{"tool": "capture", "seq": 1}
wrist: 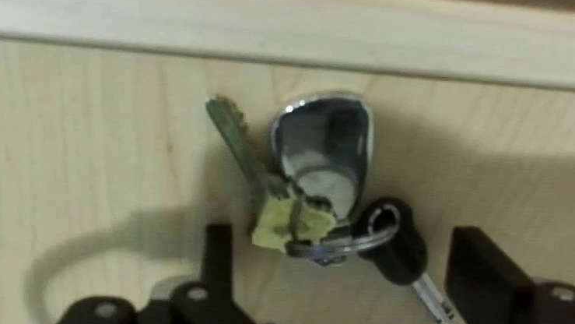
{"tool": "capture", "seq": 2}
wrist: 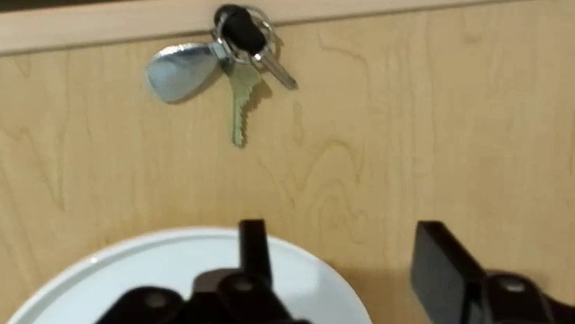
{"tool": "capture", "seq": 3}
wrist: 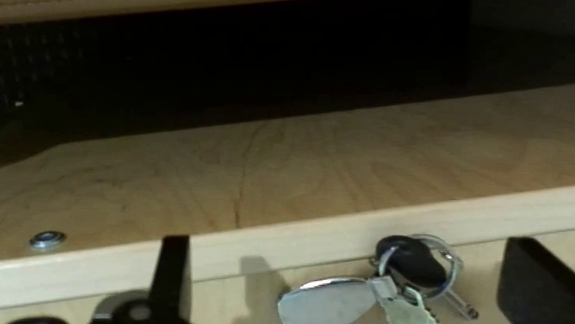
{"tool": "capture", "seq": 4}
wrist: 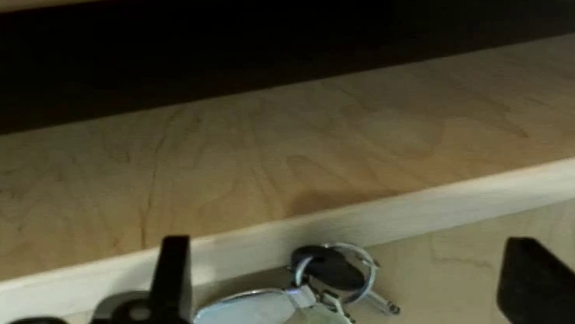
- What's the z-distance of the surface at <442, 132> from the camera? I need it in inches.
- 10.6 inches
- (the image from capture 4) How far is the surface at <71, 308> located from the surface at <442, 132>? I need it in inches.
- 7.0 inches
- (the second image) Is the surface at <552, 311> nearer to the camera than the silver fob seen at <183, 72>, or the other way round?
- the surface at <552, 311>
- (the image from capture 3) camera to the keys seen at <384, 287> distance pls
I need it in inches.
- 8.6 inches
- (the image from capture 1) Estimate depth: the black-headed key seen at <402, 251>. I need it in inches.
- 6.6 inches
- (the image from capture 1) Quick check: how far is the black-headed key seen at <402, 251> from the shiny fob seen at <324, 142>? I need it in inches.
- 1.7 inches
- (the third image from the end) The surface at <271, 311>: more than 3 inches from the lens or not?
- yes
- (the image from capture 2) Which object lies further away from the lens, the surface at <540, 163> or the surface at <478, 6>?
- the surface at <540, 163>
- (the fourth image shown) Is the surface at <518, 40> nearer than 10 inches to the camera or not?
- no
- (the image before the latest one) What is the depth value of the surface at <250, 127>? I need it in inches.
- 14.4 inches
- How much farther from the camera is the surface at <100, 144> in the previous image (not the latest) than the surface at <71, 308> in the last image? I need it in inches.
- 6.3 inches
